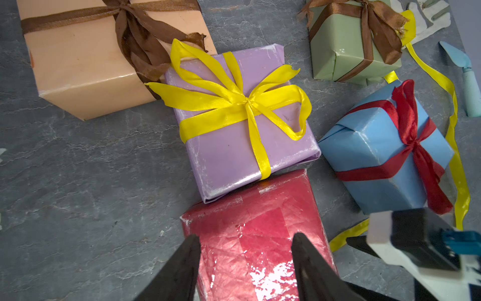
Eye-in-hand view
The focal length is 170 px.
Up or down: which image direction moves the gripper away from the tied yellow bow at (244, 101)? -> down
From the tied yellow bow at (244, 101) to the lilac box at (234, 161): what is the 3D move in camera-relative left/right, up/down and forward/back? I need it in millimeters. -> left 10; down 55; back 6
